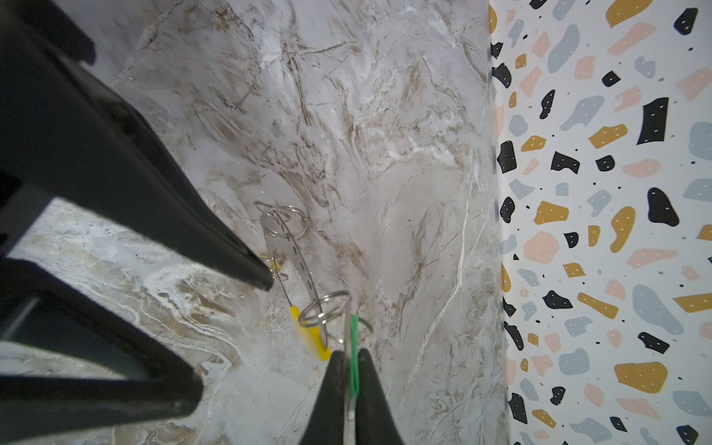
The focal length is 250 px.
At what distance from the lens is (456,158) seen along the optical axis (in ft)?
1.464

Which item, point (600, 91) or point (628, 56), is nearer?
point (628, 56)

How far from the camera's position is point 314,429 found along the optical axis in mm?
61

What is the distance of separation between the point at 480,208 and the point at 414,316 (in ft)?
0.762

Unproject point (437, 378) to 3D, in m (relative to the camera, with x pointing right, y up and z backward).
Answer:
(0.152, -0.258, -0.432)

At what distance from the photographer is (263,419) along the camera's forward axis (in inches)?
11.88

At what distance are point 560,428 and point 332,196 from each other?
0.598 m

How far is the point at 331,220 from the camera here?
1.110ft

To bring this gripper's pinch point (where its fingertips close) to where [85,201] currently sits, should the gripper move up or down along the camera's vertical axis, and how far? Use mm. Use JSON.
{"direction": "up", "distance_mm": 54}

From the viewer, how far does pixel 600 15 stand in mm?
369

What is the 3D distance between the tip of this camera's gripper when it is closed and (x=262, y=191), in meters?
0.243

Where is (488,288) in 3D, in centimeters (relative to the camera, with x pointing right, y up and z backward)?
(27.4, -12.6, -49.2)

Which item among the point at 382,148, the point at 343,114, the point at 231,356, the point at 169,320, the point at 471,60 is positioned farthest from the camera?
the point at 471,60

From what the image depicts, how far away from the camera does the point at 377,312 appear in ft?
1.226

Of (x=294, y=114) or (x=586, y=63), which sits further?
(x=586, y=63)

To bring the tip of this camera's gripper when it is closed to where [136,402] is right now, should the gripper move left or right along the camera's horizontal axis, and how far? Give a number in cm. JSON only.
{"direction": "left", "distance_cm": 5.6}

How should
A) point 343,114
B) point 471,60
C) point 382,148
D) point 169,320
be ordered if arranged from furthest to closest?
point 471,60, point 382,148, point 343,114, point 169,320

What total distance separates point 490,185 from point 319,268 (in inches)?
14.80

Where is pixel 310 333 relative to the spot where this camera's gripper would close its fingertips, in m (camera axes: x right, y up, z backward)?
(-0.050, -0.089, -0.233)

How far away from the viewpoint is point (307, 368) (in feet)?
1.070

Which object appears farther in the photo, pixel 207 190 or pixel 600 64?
pixel 600 64

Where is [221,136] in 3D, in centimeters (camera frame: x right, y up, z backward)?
(-14.3, 8.7, -27.7)

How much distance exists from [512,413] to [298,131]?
699 millimetres

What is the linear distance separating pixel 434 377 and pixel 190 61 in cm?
54.2

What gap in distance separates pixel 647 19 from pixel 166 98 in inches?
23.75

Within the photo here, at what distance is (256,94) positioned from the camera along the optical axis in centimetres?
29.3

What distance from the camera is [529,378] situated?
51.3 cm
